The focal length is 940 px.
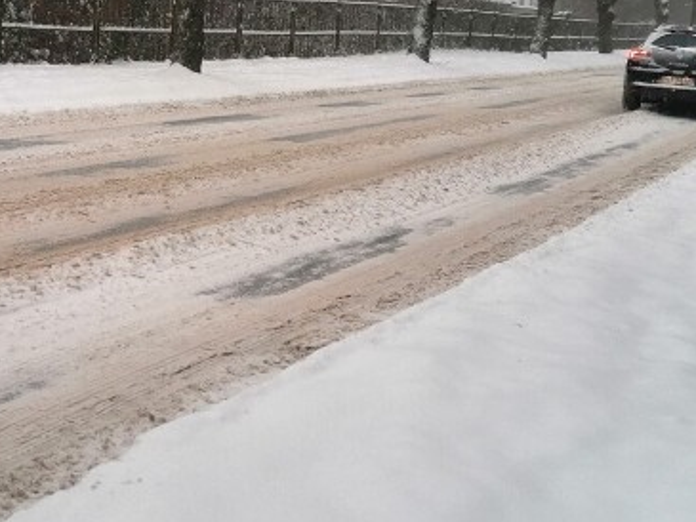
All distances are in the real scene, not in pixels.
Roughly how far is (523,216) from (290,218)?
201 cm

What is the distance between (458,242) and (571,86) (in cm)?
1718

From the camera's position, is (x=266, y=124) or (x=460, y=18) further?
(x=460, y=18)

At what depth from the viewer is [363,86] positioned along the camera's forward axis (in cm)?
1923

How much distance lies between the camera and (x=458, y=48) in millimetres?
36279

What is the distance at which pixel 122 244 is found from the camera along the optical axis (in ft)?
18.9

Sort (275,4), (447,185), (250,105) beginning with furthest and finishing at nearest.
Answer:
(275,4) > (250,105) > (447,185)

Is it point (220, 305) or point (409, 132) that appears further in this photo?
point (409, 132)

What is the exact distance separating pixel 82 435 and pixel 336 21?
24.7 metres

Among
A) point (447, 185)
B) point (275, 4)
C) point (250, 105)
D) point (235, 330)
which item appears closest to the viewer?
point (235, 330)

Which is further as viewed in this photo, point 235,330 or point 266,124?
point 266,124

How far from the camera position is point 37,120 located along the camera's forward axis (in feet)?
34.9

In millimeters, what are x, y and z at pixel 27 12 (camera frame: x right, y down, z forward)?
(-5788, -4519, 16117)

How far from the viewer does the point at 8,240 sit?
5.54 m

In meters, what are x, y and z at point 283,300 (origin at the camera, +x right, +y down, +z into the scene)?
(-0.36, 0.21, 5.13)

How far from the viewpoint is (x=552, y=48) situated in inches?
1740

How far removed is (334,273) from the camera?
5741 mm

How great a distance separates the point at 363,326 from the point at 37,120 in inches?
284

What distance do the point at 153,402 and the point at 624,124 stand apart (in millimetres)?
13099

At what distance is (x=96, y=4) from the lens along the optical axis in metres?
17.5

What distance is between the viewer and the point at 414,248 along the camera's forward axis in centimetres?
651

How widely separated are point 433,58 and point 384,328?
2743 cm

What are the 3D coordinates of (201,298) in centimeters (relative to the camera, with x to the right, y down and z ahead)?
(-79, 20, 500)
